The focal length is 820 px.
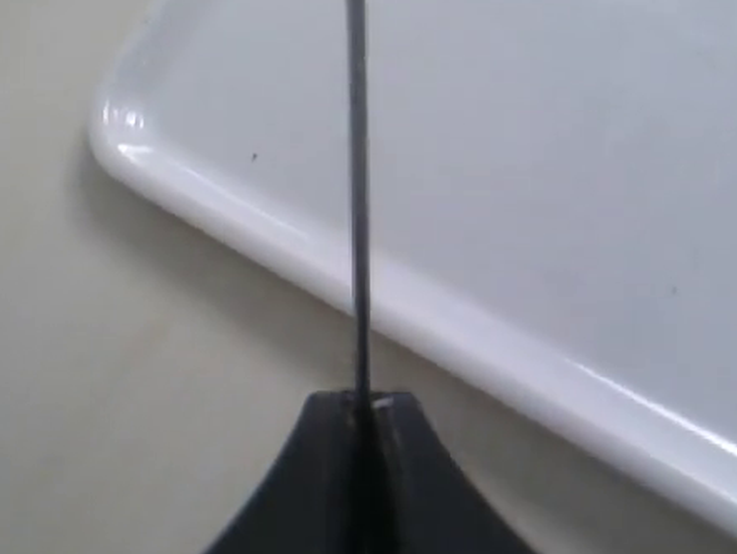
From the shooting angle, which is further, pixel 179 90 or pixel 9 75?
pixel 9 75

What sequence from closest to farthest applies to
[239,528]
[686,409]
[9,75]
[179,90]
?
[239,528] → [686,409] → [179,90] → [9,75]

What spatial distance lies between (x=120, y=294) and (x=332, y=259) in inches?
2.59

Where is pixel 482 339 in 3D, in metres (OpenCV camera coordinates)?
(0.028, 0.015, 0.201)

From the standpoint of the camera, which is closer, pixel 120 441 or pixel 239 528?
pixel 239 528

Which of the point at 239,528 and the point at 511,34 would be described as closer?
the point at 239,528

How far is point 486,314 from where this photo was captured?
0.205 metres

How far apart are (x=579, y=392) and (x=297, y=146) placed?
10.6 centimetres

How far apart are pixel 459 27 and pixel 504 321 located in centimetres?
9.0

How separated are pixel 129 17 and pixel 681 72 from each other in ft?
0.586

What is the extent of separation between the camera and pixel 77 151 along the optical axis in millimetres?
263

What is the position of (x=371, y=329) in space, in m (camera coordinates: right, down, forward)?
(0.001, 0.013, 0.211)

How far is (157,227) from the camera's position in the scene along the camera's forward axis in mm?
243

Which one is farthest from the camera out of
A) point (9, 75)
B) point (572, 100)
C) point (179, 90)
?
point (9, 75)

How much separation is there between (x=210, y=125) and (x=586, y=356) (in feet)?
0.427

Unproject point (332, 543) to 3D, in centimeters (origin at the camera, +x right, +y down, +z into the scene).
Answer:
(-0.3, 2.5, 7.9)

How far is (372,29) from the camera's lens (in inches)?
9.63

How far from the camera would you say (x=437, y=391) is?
0.663ft

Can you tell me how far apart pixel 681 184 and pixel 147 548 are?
0.160 m

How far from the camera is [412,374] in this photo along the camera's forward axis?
0.205 meters

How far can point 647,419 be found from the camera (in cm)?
18.6

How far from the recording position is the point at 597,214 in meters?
0.206

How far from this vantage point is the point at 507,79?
0.226 metres
